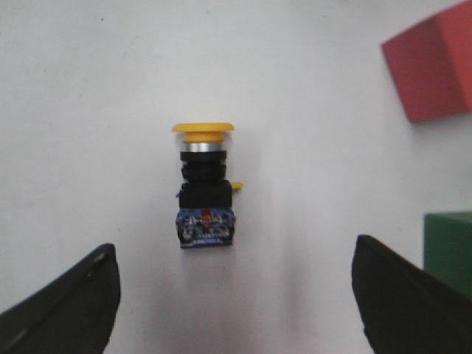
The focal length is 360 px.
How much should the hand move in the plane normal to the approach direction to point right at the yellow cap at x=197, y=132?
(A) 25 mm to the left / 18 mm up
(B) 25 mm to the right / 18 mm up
A

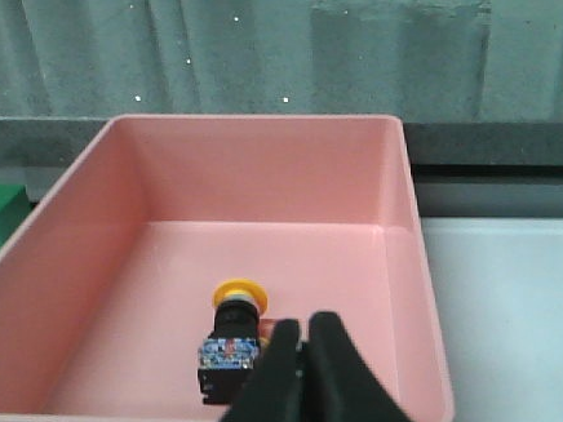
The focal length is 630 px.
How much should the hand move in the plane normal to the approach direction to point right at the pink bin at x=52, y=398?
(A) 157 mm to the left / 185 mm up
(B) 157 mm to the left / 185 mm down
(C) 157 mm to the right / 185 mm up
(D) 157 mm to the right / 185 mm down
B

